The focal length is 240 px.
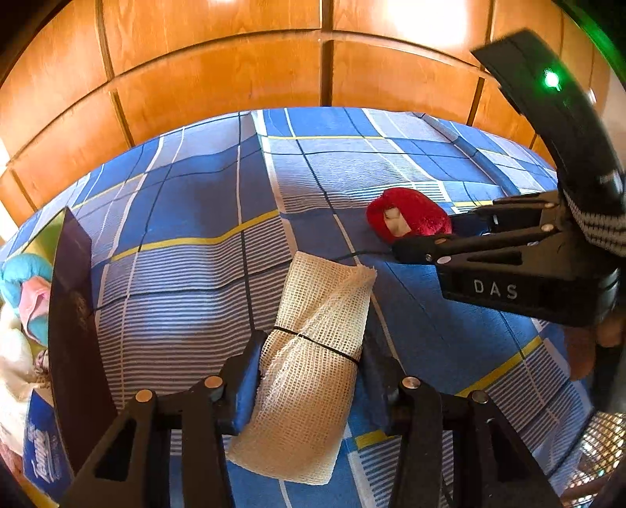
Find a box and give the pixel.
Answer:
[74, 332]

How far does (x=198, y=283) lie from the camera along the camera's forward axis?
0.149 m

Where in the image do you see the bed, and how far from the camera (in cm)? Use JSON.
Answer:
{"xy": [188, 219], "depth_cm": 18.3}

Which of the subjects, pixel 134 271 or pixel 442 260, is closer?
pixel 442 260

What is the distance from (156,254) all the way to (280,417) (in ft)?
0.493

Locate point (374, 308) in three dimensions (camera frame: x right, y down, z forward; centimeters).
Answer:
(3.6, 2.1, 13.5)

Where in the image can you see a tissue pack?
(41, 449)

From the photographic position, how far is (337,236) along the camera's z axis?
0.168 metres

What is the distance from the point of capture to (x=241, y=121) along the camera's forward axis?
0.301m

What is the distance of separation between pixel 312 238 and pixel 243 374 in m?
0.108

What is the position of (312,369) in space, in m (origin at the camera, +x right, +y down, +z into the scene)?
(0.001, 0.039, 0.092)

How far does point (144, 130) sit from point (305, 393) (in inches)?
18.80

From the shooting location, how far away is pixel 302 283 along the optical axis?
0.114m

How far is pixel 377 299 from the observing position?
0.139m

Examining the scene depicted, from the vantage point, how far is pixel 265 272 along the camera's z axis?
149mm

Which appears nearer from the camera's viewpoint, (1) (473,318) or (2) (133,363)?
(2) (133,363)

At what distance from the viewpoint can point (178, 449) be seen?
0.269ft

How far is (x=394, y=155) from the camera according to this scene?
0.259 meters

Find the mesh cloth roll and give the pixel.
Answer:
(317, 360)

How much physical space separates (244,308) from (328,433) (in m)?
0.084
